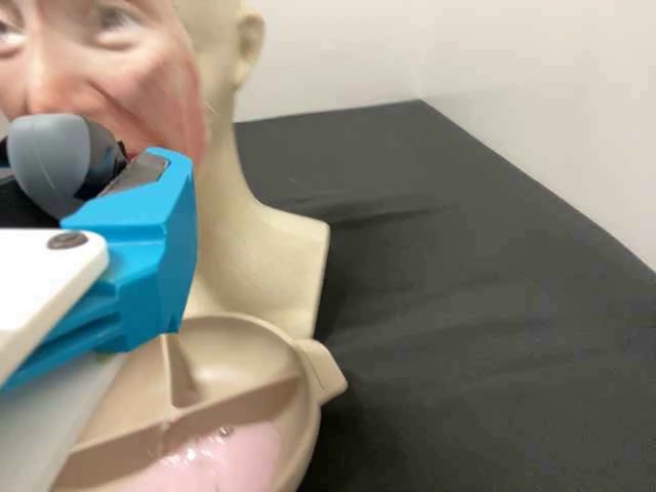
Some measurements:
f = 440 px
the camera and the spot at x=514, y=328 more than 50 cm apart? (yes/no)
No.
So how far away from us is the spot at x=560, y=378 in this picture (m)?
About 0.323 m from the camera.
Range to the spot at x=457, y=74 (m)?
Approximately 0.811 m.
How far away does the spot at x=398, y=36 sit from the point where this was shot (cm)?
It's about 96.6 cm away.
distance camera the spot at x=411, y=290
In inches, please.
The camera is 16.8 in from the spot at x=411, y=290.
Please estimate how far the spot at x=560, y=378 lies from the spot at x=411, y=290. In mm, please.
Roughly 144 mm in a straight line.
